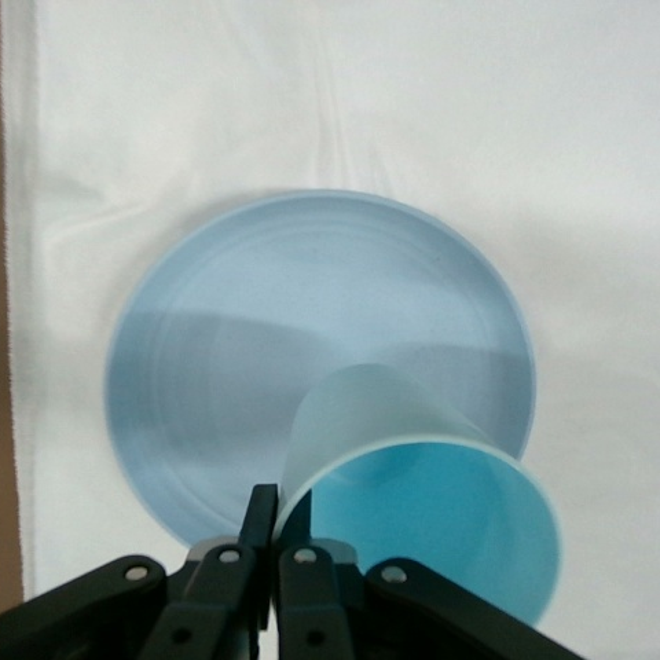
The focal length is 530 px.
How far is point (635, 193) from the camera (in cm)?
24.1
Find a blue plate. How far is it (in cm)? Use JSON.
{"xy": [299, 288], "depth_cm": 24.3}
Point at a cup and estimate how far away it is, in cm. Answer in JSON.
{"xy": [409, 481], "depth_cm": 23.2}
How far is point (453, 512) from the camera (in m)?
0.20
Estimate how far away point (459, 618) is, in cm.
9.8
